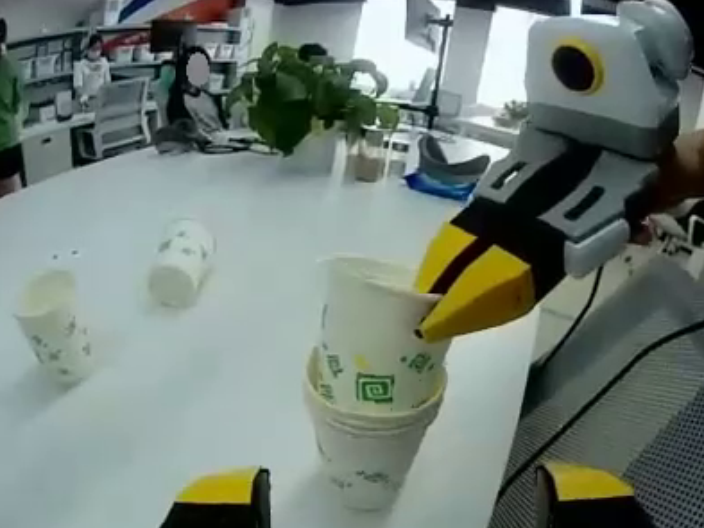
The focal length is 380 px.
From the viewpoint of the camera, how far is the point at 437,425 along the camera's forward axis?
0.889 feet

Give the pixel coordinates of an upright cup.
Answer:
(52, 323)

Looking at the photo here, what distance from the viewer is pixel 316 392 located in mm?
175

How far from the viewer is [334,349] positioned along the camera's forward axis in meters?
0.16

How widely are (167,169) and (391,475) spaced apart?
2.980ft

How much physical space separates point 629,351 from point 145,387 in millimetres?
401

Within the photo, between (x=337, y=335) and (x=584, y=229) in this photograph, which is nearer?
(x=584, y=229)

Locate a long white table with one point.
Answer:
[34, 473]

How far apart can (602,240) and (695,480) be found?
14.9cm

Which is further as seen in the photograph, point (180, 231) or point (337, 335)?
point (180, 231)

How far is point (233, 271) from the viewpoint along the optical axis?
0.45 metres

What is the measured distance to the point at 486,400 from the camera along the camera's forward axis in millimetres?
298

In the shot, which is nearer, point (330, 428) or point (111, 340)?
point (330, 428)

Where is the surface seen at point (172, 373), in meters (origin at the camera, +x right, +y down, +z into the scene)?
(-0.157, 0.090, 0.292)

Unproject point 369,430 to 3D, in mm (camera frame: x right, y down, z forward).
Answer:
(7, 77, 164)

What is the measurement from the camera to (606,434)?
0.20 meters

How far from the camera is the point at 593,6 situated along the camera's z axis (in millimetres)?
3333

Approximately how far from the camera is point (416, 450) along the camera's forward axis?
0.19 meters

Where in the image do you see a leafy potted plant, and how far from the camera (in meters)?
(305, 99), 0.725 meters

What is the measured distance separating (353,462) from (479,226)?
0.443ft
